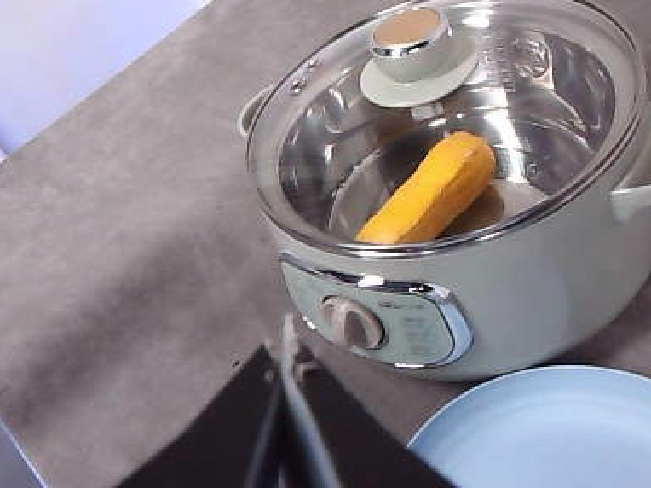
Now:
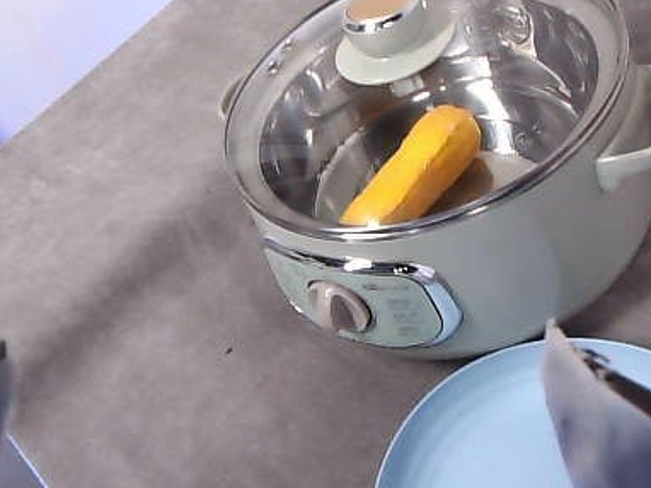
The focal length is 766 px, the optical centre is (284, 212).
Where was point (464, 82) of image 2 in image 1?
[482, 111]
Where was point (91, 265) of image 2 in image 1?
[100, 272]
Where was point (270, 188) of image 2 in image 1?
[289, 203]
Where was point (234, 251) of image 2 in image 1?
[244, 265]
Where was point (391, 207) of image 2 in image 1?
[406, 227]
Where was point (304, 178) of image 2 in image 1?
[320, 195]
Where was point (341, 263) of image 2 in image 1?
[356, 279]
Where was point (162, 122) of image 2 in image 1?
[176, 135]
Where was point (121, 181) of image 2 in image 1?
[133, 192]
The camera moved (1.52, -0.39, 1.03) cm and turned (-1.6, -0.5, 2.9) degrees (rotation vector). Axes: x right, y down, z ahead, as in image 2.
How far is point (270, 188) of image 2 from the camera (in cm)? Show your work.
In image 1: (289, 203)
Lens distortion: small
Without the rotation = (289, 203) rotated by (1.6, 0.5, -2.9) degrees = (295, 181)
Shift in x = 295 - 270 = 25 px
Pixels from centre = 295 - 284 = 11 px
Depth = (focal length * move right - pixels from centre * move ahead) / shift = (766 * 1.52 - 11 * 1.03) / 25 = (1164.32 - 11.33) / 25 = 1152.99 / 25 = 46.1 cm
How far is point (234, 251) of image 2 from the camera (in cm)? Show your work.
In image 1: (244, 265)
Lens distortion: small
Without the rotation = (244, 265) rotated by (1.6, 0.5, -2.9) degrees = (253, 245)
Shift in x = 253 - 234 = 19 px
Pixels from centre = 253 - 284 = -31 px
Depth = (focal length * move right - pixels from centre * move ahead) / shift = (766 * 1.52 - (-31) * 1.03) / 19 = (1164.32 - (-31.93)) / 19 = 1196.25 / 19 = 63.0 cm
